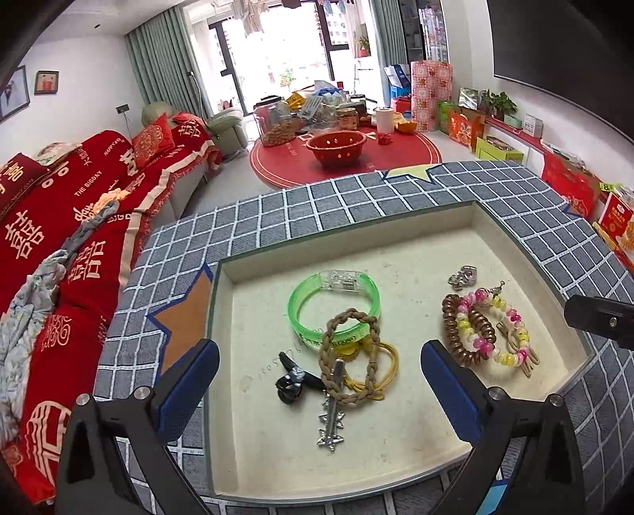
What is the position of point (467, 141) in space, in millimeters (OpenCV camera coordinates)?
(1293, -1137, 1631)

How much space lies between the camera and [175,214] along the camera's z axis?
4.063 ft

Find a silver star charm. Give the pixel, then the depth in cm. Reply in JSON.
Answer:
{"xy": [331, 430], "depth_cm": 13.7}

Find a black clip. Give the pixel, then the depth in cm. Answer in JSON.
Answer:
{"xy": [293, 382], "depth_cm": 15.3}

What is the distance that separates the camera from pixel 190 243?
13.14 inches

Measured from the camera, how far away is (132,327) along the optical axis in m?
0.237

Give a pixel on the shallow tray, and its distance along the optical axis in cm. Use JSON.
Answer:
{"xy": [396, 456], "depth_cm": 12.0}

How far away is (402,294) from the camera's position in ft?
0.678

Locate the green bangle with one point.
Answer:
(335, 303)

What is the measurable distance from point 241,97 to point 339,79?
1835 mm

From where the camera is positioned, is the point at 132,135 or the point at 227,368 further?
the point at 132,135

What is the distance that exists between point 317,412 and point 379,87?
12.448 feet

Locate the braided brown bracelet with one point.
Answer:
(349, 349)

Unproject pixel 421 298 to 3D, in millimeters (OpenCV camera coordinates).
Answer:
(89, 23, 200)

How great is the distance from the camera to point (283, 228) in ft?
1.000

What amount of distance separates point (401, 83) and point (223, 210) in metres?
2.956

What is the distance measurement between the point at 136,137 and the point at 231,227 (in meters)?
2.083

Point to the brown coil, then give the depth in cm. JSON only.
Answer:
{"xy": [452, 332], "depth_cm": 15.6}

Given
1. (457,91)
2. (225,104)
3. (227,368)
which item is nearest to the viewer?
(227,368)

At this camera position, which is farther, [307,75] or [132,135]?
[307,75]

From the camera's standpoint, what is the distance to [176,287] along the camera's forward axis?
270 mm

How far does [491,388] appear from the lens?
6.3cm

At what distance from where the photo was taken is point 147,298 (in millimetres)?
268
